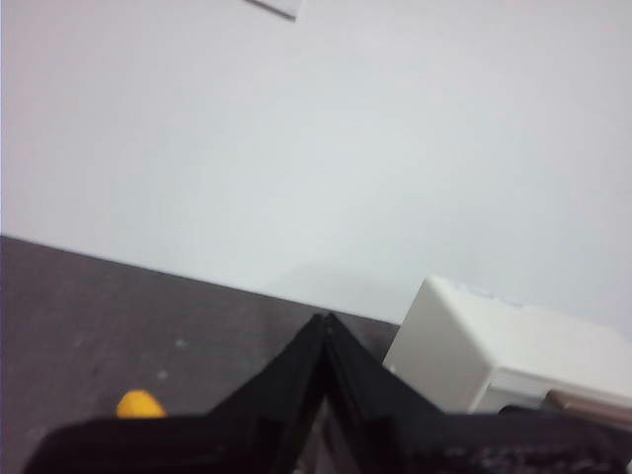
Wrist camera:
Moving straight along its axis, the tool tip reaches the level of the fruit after 0.270 m.
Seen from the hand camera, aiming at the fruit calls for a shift down.
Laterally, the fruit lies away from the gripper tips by 0.189 m to the left.
